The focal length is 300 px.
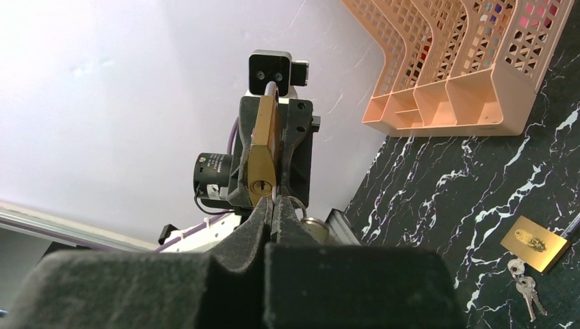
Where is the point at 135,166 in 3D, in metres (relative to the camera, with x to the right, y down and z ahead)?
(-0.387, -0.002, 0.735)

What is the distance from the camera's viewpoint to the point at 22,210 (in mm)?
716

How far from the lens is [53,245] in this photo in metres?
0.836

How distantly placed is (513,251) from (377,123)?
37.8 centimetres

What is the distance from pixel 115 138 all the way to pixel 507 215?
0.792 m

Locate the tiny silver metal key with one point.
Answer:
(314, 228)

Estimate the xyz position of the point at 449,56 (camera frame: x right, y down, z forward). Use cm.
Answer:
(31.8, -22.2, 58.9)

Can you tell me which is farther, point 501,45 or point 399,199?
point 399,199

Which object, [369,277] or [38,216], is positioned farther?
[38,216]

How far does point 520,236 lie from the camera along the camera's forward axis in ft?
1.191

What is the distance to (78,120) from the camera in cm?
68.4

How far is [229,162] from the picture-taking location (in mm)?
344

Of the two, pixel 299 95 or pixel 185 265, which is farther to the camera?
pixel 299 95

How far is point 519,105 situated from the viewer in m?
0.419

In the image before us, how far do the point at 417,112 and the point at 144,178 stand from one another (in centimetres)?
66.0

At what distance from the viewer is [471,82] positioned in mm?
455

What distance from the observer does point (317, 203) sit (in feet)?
2.773

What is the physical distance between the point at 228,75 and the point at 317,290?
0.726m
